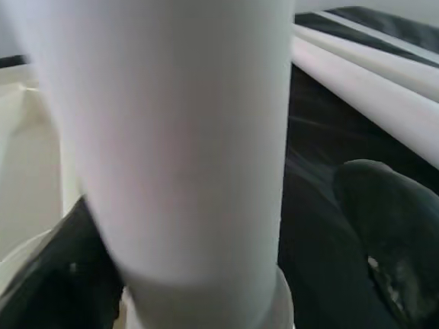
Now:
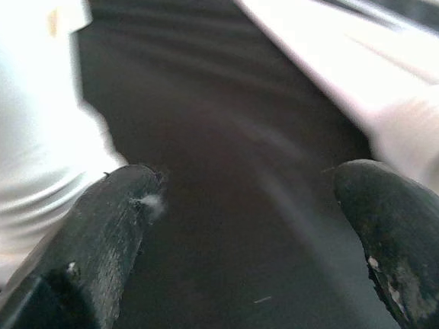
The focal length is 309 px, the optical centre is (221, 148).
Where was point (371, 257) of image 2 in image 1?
on the gripper
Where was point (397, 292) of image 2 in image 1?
on the gripper
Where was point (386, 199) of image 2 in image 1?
on the gripper
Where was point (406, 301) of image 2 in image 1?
on the gripper
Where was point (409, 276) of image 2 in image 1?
on the gripper
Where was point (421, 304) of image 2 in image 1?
on the gripper
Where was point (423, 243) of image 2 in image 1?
on the gripper
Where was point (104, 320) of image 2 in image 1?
on the gripper
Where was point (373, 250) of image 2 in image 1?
on the gripper
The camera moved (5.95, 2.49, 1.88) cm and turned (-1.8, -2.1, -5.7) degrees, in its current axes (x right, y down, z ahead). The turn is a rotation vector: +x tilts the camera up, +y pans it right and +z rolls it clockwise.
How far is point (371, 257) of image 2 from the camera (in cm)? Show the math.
In image 1: it moves with the camera, so can't triangulate
Estimated depth ≈ 7.6 cm
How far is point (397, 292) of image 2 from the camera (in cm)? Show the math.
In image 1: it moves with the camera, so can't triangulate
Estimated depth ≈ 6.7 cm
